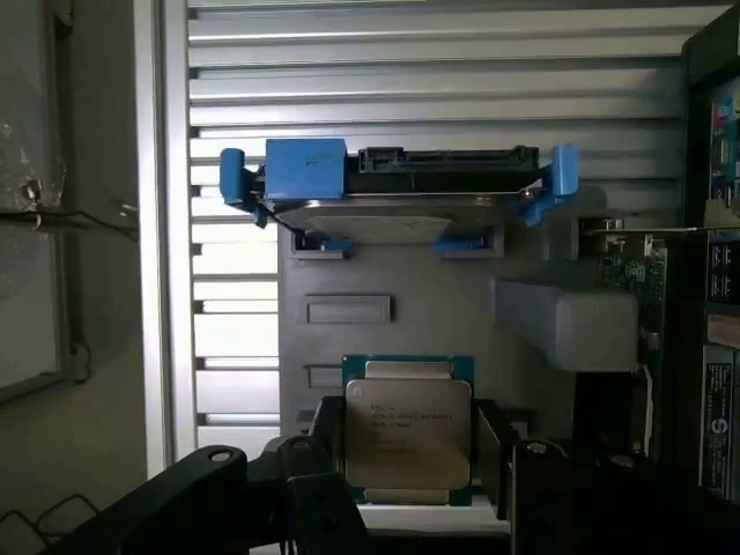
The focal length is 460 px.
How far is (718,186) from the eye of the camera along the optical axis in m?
0.270

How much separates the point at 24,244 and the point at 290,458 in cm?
121.2

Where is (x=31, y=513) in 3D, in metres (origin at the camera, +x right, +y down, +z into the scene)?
(-0.892, 0.612, 1.192)

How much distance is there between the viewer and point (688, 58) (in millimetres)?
277

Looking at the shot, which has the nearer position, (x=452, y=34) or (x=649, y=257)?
(x=649, y=257)

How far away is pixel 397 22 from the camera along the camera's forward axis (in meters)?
0.302

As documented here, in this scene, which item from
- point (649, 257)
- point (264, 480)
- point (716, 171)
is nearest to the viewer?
point (264, 480)

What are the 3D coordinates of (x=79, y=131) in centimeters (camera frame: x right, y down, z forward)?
(-71.6, -37.5, 111.3)

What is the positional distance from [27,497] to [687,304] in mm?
1532

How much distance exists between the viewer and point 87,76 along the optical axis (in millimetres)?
1111

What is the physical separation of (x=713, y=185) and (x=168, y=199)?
0.353 m

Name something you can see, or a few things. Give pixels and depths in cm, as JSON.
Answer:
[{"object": "cpu", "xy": [406, 426], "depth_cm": 13.6}, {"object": "grey tray", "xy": [445, 335], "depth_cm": 30.0}]

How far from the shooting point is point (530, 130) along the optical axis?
0.989 ft

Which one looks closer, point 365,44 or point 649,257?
point 649,257

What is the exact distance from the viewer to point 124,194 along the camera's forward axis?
1111mm

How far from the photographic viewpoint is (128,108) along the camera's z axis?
1106mm

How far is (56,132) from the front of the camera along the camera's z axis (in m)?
1.045

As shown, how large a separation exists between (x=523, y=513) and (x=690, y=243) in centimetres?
27.7
